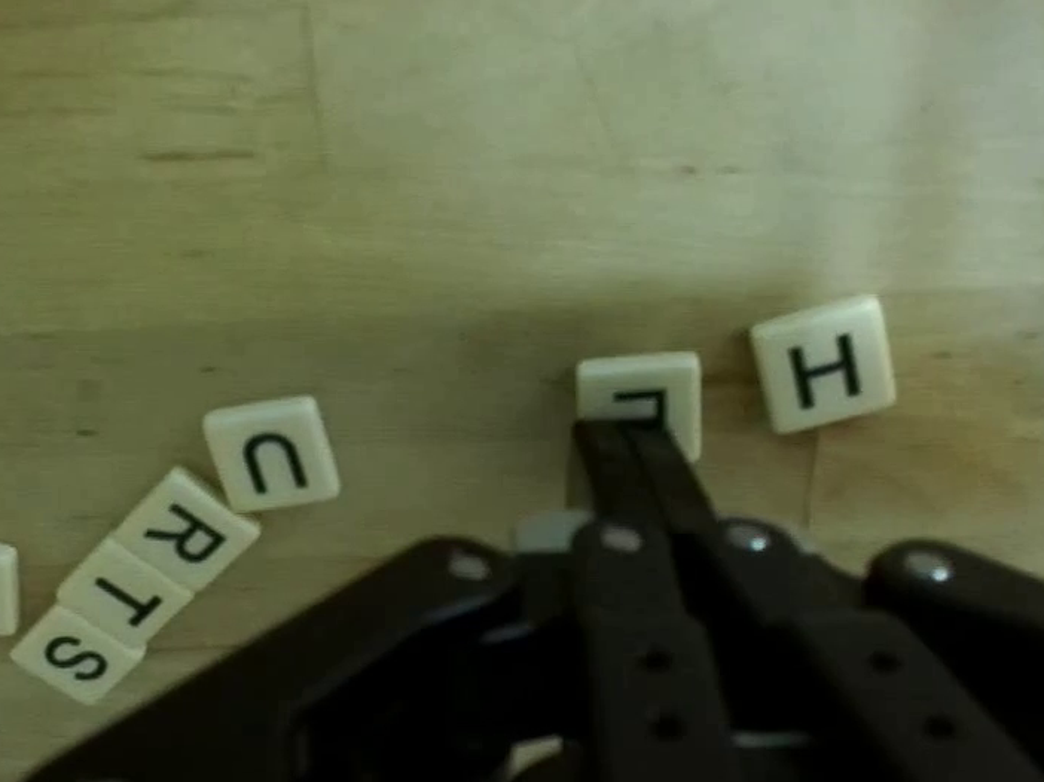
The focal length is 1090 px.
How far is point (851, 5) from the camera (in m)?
0.14
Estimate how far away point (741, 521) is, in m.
0.13
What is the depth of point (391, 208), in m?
0.16
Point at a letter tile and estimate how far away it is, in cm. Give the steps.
Location: (643, 382)
Edge pixels: (576, 406), (702, 406)
Size in pixels = 702 - 576 = 126 px
Actual size ≈ 1.9 cm
Depth = focal length * actual size / size in pixels = 1090 * 1.9 / 126 = 16.4 cm
